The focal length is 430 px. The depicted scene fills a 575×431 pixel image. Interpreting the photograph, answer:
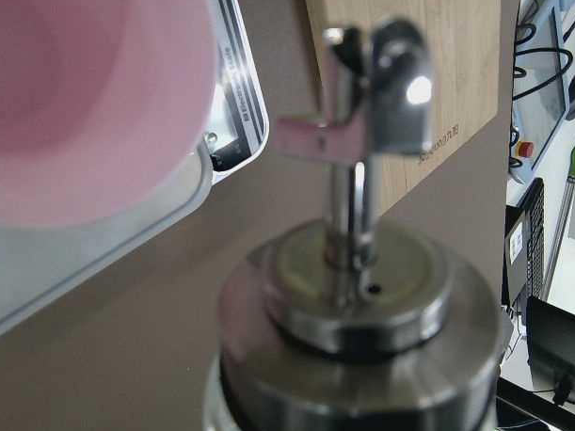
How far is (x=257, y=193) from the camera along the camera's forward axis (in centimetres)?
29.8

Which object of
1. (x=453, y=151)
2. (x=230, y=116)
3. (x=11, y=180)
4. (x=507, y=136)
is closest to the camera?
(x=11, y=180)

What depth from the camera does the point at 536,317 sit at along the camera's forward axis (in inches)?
30.18

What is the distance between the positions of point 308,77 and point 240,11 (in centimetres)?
6.8

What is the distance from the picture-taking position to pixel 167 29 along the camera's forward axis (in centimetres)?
11.7

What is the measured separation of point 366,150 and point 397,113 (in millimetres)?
11

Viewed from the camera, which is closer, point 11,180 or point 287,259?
point 11,180

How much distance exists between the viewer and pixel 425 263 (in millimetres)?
134

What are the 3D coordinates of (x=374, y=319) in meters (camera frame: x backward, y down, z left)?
(-0.114, 0.027, -0.023)

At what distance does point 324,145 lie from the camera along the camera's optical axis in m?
0.115

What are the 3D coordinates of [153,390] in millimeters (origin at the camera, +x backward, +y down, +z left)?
(-286, 115, 88)

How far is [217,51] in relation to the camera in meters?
0.110

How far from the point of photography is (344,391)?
11.0cm

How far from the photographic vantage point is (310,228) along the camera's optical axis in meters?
0.150

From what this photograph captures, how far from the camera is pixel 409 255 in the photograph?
138 millimetres

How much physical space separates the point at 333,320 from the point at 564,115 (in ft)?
3.279

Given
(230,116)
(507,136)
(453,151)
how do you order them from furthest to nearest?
(507,136)
(453,151)
(230,116)

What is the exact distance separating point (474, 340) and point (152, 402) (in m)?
0.235

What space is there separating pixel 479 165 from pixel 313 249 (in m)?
0.453

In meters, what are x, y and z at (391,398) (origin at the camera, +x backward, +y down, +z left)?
(-0.108, 0.046, -0.026)

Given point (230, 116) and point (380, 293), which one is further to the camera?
point (230, 116)

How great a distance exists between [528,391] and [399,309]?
38.03 inches

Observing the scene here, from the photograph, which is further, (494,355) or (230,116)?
(230,116)
